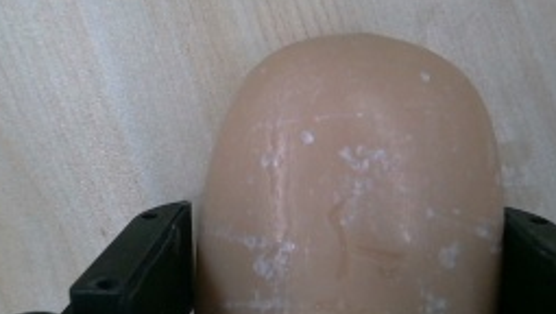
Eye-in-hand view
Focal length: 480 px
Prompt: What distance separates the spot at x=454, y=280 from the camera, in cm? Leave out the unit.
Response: 6.9

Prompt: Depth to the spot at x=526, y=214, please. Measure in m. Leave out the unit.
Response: 0.084

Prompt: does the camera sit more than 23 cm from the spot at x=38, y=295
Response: no

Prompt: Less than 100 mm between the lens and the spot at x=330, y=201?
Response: yes

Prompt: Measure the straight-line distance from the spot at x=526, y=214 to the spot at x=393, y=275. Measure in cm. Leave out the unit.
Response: 3.4

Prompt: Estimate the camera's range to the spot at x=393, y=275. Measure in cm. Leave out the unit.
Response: 6.7

